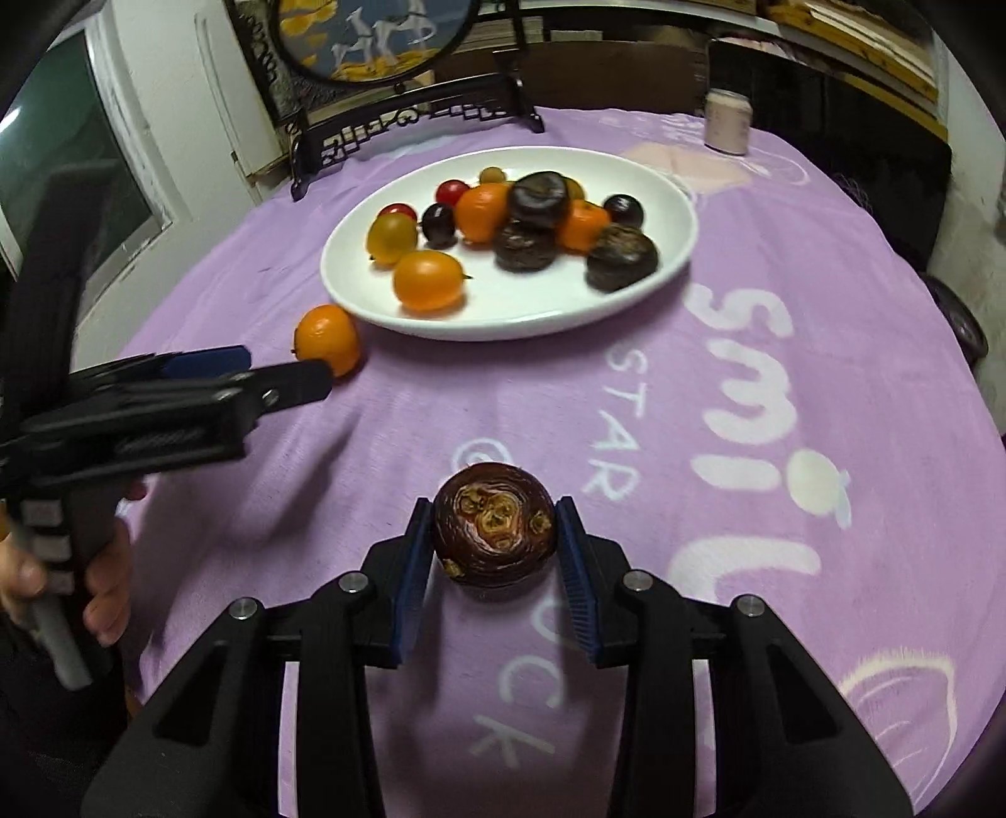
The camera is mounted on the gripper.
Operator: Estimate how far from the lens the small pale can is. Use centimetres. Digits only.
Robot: 32.2
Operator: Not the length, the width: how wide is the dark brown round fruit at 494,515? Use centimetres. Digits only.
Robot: 3.6
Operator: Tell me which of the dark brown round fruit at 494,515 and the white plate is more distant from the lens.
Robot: white plate
